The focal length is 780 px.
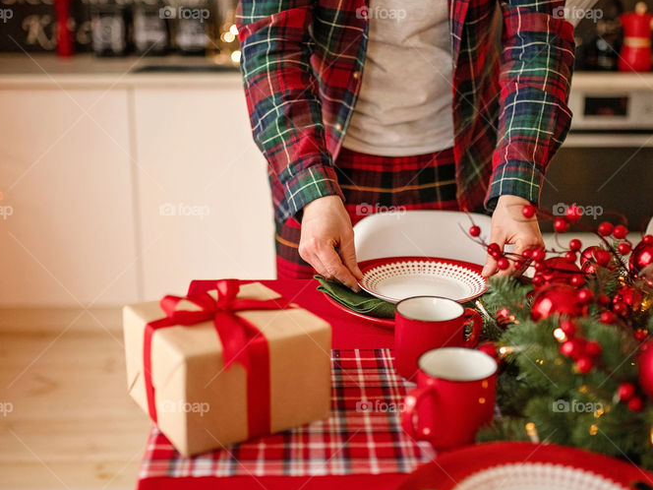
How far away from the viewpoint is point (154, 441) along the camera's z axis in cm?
71

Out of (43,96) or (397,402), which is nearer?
(397,402)

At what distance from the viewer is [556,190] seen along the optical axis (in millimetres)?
2465

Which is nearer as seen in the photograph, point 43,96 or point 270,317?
point 270,317

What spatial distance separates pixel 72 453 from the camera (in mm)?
1930

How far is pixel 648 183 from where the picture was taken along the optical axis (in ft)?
8.04

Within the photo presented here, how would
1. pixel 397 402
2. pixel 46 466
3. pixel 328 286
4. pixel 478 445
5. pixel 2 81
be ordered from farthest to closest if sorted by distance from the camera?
pixel 2 81 > pixel 46 466 > pixel 328 286 > pixel 397 402 > pixel 478 445

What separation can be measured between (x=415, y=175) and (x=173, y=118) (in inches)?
47.9

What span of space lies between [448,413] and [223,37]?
2.25 m

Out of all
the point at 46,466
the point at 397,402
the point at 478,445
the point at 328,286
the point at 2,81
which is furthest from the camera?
the point at 2,81

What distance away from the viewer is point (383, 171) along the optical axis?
141cm

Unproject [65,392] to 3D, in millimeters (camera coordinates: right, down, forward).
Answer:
(-728, 410, 2229)

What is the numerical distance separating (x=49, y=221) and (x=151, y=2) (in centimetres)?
87

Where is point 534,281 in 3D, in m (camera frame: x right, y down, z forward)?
(0.22, 0.04, 0.83)

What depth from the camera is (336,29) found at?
133cm

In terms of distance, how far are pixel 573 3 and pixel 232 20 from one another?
1.21 metres

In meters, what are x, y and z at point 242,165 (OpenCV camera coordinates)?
(-0.26, -0.25, 2.45)

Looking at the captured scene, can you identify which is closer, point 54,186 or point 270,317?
point 270,317

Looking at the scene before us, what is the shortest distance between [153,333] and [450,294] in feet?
1.49

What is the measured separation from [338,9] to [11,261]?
5.53 ft

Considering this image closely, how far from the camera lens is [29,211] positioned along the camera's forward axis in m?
2.51

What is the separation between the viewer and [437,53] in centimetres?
137

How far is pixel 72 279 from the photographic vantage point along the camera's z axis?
102 inches
